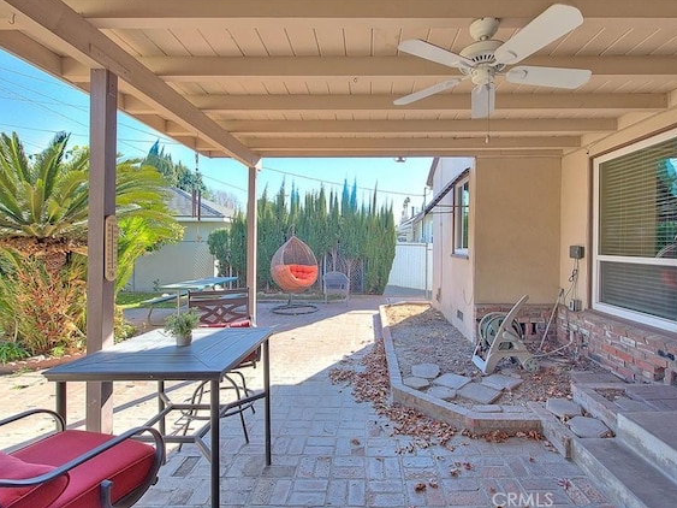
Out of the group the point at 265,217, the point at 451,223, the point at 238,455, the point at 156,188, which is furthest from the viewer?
the point at 265,217

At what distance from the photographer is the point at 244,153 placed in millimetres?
5310

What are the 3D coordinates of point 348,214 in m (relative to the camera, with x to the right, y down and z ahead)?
(0.32, -1.23, 12.51)

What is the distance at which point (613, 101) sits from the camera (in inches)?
138

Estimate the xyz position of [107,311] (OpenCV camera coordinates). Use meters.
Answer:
(-1.54, 0.38, 2.75)

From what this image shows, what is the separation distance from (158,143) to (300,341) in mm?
19723

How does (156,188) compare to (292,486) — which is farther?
(156,188)

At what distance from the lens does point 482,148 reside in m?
5.18

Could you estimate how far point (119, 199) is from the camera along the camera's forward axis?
5.14 metres

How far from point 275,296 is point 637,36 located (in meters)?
10.2

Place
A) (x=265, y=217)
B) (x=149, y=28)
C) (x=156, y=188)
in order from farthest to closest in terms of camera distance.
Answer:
(x=265, y=217) > (x=156, y=188) > (x=149, y=28)

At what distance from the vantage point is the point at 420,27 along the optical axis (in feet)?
7.62

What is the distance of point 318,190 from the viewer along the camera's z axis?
40.6 ft

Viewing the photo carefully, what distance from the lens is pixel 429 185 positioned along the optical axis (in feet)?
39.1

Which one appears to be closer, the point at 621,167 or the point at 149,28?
the point at 149,28

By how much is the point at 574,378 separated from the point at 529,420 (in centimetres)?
103

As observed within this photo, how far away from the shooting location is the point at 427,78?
124 inches

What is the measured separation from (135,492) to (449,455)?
1993 millimetres

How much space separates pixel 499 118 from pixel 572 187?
1.76m

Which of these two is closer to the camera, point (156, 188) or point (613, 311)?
point (613, 311)

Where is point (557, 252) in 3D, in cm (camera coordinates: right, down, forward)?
(307, -3, 547)

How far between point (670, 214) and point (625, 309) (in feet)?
3.80

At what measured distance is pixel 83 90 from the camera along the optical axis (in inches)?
133
